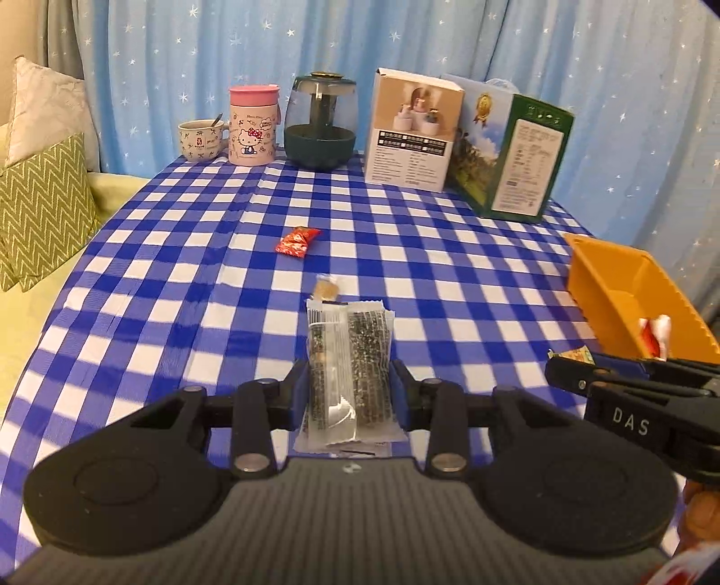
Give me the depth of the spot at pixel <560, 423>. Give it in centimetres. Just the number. 7.1
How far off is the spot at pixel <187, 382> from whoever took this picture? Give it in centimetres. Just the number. 22.1
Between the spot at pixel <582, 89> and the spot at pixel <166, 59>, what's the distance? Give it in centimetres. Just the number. 112.6
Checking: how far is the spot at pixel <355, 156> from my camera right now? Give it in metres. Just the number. 0.627
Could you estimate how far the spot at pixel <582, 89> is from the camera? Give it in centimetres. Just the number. 56.6
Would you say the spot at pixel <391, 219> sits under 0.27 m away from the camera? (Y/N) N
